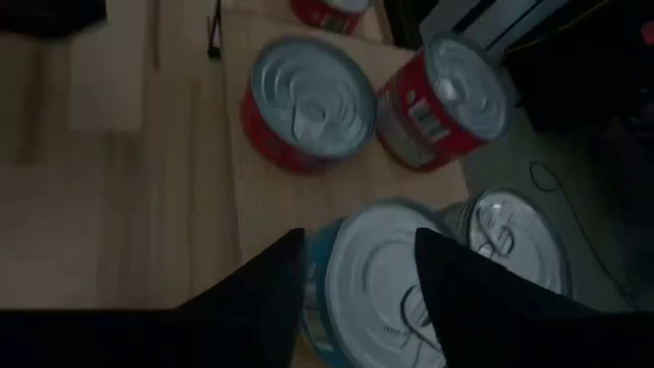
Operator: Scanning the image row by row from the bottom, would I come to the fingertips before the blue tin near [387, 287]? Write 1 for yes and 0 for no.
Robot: 0
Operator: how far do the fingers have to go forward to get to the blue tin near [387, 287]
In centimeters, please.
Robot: around 3.3 cm
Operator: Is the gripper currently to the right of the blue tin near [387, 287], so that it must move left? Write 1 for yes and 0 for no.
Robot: 0
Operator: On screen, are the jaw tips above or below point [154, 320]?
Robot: above
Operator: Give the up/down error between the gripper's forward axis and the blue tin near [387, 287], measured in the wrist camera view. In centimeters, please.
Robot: 4.4 cm down
